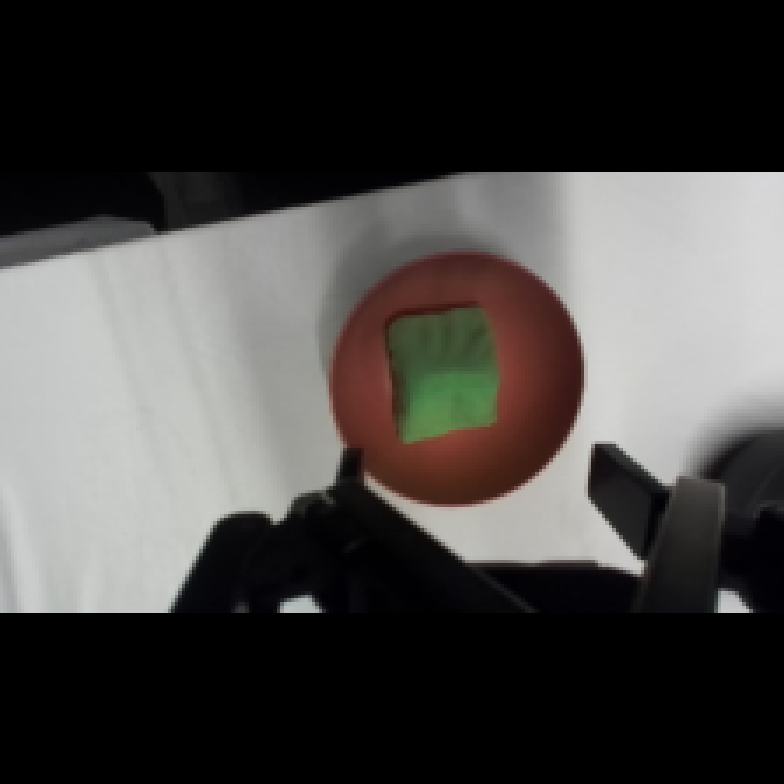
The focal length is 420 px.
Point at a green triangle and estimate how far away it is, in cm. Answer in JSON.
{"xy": [442, 372], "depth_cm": 30.1}
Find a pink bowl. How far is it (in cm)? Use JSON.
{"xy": [533, 334], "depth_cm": 31.2}
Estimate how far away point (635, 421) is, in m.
0.369
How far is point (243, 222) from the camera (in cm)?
30.4
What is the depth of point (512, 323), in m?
0.320
